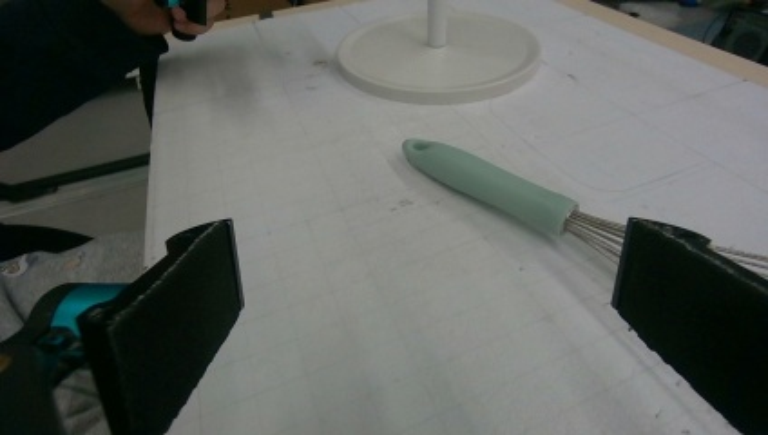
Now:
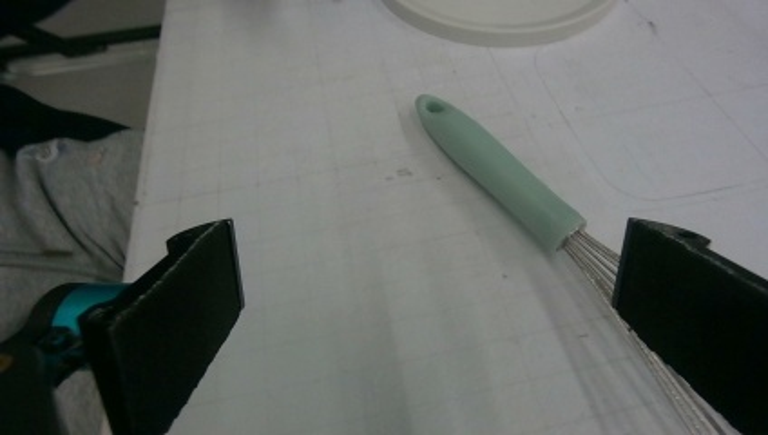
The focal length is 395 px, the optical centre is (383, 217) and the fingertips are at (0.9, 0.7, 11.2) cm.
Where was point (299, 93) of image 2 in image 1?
[293, 157]
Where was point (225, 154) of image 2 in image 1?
[232, 213]
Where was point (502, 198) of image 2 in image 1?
[500, 203]
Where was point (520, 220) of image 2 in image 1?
[521, 218]
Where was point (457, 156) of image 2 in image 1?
[450, 180]
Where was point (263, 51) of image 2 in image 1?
[252, 131]
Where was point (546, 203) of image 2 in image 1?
[540, 195]
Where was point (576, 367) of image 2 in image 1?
[612, 329]
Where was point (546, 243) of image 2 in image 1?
[549, 233]
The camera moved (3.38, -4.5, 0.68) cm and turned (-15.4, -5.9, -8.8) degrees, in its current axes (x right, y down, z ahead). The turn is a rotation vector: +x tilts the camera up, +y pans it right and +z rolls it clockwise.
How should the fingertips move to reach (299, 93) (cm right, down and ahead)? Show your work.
In image 1: (293, 157)
Lens distortion: small
Without the rotation = (293, 157) rotated by (15.4, 5.9, 8.8) degrees = (349, 32)
Disparity in y = 32 - 93 = -61 px
Pixels from centre = 32 - 217 = -185 px
Depth = (focal length · move down - pixels from centre · move ahead) / disparity = (395 · (-4.5) - (-185) · 0.68) / (-61) = (-1777.5 - (-125.8)) / (-61) = -1651.7 / (-61) = 27.1 cm
Right of the camera = (x - centre x) · depth / focal length = (299 - 383) · 27.1 / 395 = -5.8 cm
Down from the camera = (y - centre y) · depth / focal length = (93 - 217) · 27.1 / 395 = -8.5 cm
From the fingertips = (right, down, depth) - fingertips = (-5.8, -8.5, 27.1) - (0.9, 0.7, 11.2) = (-6.7, -9.2, 15.9) cm
Is that point where the fingertips would close? no
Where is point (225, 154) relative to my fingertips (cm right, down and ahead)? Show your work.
In image 1: (232, 213)
Lens distortion: small
Without the rotation = (232, 213) rotated by (15.4, 5.9, 8.8) degrees = (282, 85)
Disparity in y = 85 - 154 = -69 px
Pixels from centre = 85 - 217 = -132 px
Depth = (focal length · move down - pixels from centre · move ahead) / disparity = (395 · (-4.5) - (-132) · 0.68) / (-69) = (-1777.5 - (-89.76)) / (-69) = -1687.74 / (-69) = 24.5 cm
Right of the camera = (x - centre x) · depth / focal length = (225 - 383) · 24.5 / 395 = -9.8 cm
Down from the camera = (y - centre y) · depth / focal length = (154 - 217) · 24.5 / 395 = -3.9 cm
From the fingertips = (right, down, depth) - fingertips = (-9.8, -3.9, 24.5) - (0.9, 0.7, 11.2) = (-10.7, -4.6, 13.3) cm
Is that point where the fingertips would close? no
